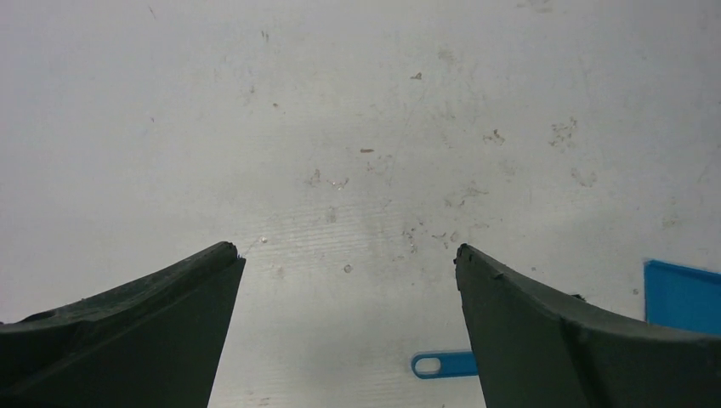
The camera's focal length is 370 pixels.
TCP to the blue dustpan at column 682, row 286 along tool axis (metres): 0.08
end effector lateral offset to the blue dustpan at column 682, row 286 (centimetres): right by 30
